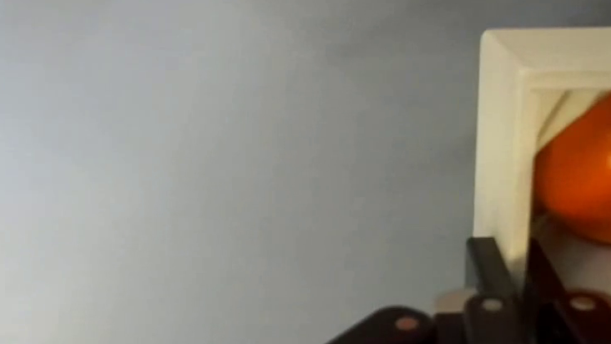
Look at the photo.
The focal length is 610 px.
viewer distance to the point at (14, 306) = 41 centimetres.
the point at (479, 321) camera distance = 12 centimetres.
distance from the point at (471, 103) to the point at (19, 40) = 30 centimetres.
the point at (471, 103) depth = 43 centimetres.
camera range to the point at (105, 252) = 42 centimetres.
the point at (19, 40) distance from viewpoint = 42 centimetres.
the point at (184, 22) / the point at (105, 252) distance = 16 centimetres.
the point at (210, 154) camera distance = 42 centimetres.
